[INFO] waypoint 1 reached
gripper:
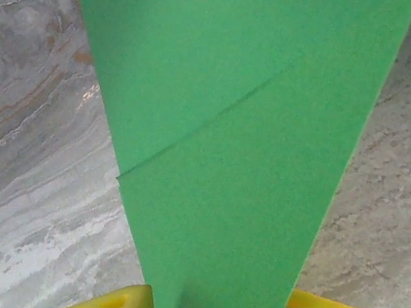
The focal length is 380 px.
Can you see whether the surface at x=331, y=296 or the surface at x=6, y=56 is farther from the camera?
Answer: the surface at x=6, y=56
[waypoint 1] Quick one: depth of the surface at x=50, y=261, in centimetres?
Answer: 12.9 cm
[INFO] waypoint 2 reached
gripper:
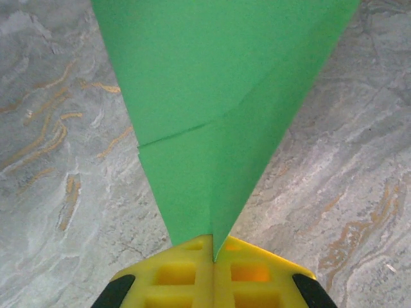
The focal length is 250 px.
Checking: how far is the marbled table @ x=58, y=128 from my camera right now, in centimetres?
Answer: 10.2 cm
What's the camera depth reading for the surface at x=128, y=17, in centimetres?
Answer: 10.0 cm
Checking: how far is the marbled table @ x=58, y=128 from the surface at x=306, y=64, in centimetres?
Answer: 10.8 cm
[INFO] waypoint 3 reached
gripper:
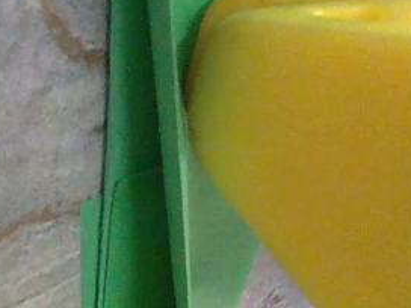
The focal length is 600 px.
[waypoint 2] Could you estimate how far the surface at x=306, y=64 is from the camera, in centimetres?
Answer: 10.7 cm
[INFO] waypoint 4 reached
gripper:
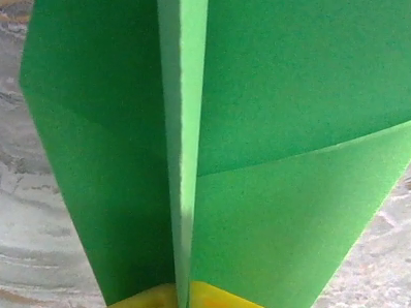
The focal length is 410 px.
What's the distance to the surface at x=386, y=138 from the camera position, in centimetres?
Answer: 8.4 cm
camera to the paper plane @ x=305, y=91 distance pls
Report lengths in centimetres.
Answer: 8.1 cm
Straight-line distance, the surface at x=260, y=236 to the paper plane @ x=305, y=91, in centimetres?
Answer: 3.2 cm
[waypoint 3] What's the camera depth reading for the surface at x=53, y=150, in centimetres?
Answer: 5.8 cm
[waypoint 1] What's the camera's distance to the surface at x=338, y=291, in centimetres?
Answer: 11.1 cm
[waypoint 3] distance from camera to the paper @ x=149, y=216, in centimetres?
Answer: 7.1 cm
